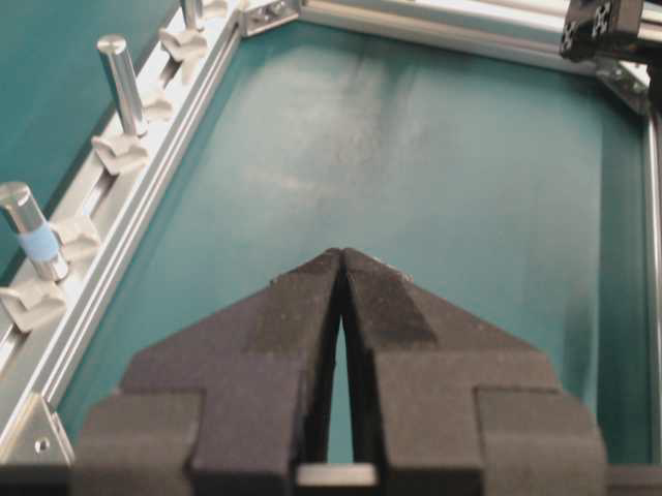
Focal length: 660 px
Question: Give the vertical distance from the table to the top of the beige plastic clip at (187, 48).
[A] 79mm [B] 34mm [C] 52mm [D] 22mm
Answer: B

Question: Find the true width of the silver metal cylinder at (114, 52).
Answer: 11mm

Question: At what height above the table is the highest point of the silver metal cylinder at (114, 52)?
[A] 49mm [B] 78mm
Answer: B

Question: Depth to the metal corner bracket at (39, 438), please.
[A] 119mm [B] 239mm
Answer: B

